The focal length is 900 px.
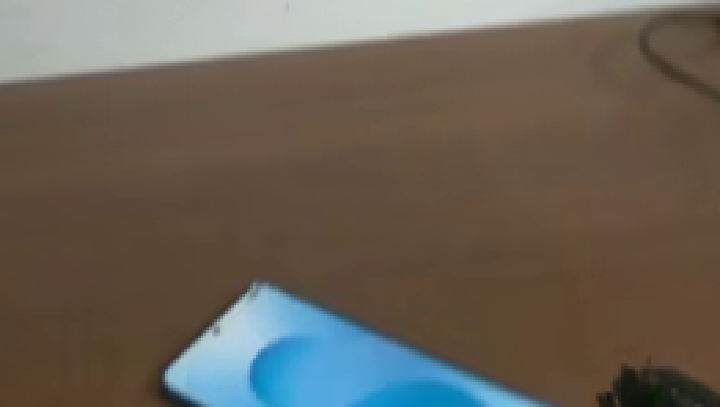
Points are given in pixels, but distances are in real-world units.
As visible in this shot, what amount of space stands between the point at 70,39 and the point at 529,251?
345 mm

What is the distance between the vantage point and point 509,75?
2.034ft

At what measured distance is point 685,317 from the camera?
16.68 inches

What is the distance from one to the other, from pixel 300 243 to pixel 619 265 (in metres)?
0.151

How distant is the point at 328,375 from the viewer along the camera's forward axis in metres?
0.376

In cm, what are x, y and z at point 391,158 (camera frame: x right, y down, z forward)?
(1.6, -2.7, 52.8)

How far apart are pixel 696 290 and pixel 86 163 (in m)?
0.325

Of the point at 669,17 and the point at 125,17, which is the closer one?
the point at 125,17

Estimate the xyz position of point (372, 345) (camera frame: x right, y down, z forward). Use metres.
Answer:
(0.003, 0.058, 0.390)

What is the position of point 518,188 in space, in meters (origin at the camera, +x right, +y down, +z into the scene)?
(0.083, -0.010, 0.507)

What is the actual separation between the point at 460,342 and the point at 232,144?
20.1 centimetres

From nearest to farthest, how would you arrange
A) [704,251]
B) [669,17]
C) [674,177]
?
[704,251] → [674,177] → [669,17]

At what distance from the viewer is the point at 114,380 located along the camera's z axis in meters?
0.374

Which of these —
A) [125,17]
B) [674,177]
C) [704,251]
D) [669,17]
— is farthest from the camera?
[669,17]

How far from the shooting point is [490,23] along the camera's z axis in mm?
686

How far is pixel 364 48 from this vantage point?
65.6 cm

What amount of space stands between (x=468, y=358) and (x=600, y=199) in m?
0.147

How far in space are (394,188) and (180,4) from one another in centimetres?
22.1

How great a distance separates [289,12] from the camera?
0.635 m

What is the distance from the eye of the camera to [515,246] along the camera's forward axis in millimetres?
461

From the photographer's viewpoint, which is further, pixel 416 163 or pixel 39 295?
pixel 416 163

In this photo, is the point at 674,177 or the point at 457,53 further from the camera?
the point at 457,53

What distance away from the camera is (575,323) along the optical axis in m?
0.417
